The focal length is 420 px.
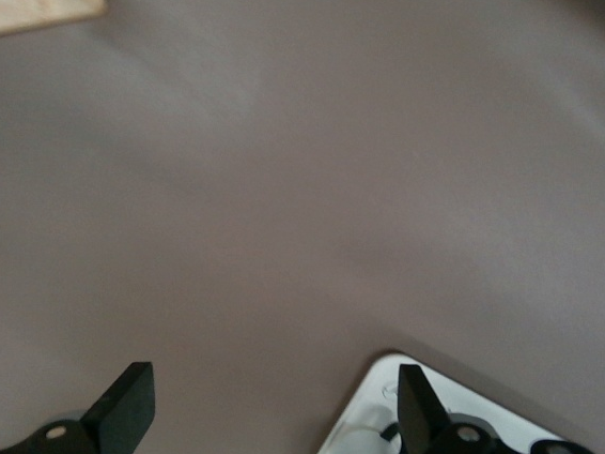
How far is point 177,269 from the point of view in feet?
1.613

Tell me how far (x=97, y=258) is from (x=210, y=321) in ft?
0.505

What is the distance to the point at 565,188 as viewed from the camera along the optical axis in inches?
18.21

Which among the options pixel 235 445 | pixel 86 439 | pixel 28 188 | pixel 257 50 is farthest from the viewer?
pixel 235 445

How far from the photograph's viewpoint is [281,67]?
1.497ft

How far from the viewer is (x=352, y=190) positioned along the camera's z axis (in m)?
0.472

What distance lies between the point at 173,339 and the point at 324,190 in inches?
10.15

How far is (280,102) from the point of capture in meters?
0.461

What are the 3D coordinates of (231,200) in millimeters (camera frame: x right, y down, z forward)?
(-82, -30, 478)

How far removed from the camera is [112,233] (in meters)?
0.488

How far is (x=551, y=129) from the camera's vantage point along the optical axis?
1.490 ft

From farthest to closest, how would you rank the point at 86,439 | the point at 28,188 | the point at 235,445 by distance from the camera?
the point at 235,445
the point at 28,188
the point at 86,439

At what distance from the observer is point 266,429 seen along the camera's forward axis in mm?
515

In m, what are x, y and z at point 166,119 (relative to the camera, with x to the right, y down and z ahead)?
(-0.155, -0.122, 0.469)

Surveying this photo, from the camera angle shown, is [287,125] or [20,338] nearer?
[287,125]

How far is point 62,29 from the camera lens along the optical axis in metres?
0.459

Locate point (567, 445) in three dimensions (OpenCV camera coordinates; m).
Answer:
(0.062, 0.051, 0.096)

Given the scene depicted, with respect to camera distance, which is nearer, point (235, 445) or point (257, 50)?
point (257, 50)

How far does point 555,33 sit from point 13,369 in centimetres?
74.7

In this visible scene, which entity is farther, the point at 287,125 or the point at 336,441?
the point at 336,441

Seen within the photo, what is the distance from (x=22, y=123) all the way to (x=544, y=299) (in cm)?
64.0

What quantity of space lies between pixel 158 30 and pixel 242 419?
1.537ft

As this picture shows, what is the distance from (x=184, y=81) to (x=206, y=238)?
178 mm
